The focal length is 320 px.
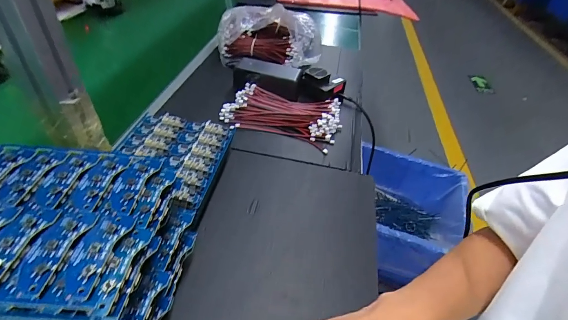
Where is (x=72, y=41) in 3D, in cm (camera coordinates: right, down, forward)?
(-69.5, -39.2, 103.9)

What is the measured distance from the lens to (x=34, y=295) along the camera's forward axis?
0.588 ft

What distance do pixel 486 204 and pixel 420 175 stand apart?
3.315ft

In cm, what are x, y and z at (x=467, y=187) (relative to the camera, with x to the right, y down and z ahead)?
(68.2, 10.2, 117.4)

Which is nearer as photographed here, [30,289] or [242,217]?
[30,289]

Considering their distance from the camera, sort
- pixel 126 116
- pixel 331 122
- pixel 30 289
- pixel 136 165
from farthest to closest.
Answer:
pixel 126 116
pixel 331 122
pixel 136 165
pixel 30 289

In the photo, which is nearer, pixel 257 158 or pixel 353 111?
pixel 257 158

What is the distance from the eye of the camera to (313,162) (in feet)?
1.625

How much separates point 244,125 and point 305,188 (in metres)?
0.149

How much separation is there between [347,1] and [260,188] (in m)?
0.986

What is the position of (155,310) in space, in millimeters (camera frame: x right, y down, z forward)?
(-112, 131, 275)

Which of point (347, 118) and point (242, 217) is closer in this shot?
point (242, 217)

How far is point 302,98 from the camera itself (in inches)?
23.80

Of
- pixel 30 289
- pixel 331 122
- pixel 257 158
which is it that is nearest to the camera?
pixel 30 289

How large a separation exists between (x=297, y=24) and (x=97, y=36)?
74.6 cm

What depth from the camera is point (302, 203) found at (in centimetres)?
53.0

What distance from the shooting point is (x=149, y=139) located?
43.0 centimetres

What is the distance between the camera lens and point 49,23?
0.972 ft

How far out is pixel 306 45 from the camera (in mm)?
735

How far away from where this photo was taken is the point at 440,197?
49.38 inches

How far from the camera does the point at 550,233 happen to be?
0.911ft

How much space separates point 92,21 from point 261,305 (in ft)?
3.167

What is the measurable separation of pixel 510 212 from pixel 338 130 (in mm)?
295
